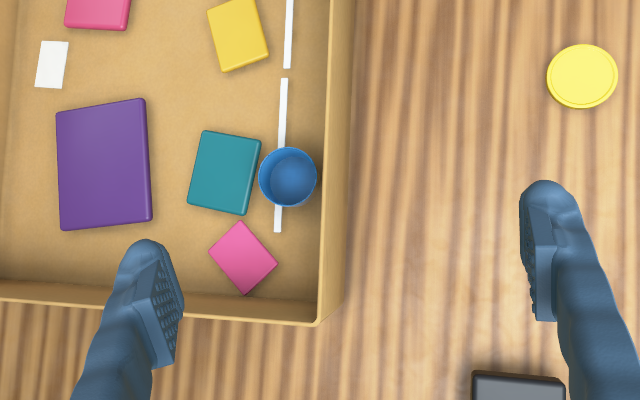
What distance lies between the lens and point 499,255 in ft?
2.322

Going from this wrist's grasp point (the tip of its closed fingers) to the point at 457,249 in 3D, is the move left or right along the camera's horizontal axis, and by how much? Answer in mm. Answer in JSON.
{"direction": "right", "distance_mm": 201}

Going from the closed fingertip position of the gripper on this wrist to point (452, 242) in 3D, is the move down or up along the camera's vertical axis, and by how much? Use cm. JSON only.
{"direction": "down", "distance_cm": 4.7}

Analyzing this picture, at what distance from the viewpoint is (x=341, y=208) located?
2.298 ft

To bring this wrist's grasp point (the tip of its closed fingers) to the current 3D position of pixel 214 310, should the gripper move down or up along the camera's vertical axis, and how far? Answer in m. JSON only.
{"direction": "down", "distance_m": 0.130}

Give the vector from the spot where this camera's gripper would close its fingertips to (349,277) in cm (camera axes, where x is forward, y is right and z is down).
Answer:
(57.6, 3.9, 10.5)

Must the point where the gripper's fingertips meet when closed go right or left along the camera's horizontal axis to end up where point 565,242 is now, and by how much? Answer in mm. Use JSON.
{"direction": "right", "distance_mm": 59}

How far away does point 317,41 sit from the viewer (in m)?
0.788

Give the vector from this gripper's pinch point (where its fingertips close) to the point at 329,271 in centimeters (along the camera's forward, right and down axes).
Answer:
(44.5, 0.5, 7.6)

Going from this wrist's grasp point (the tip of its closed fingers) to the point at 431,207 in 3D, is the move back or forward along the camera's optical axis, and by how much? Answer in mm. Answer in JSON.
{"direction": "forward", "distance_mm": 558}

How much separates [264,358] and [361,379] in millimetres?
160

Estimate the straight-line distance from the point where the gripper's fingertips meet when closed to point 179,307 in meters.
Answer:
0.064

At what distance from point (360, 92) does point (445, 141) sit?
0.158m

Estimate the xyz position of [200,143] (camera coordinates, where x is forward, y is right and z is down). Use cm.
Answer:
(80.2, -20.2, -9.5)

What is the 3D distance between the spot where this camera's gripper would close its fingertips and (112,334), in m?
0.082

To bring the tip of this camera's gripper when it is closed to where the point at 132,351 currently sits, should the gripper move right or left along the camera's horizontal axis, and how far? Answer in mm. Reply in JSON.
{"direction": "left", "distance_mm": 58}

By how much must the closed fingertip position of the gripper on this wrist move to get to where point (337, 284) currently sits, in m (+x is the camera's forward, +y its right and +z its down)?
(0.507, 0.017, 0.104)

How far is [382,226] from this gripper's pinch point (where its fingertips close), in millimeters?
579

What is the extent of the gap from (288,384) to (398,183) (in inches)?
14.37

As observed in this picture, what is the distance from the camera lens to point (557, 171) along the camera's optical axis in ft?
2.297
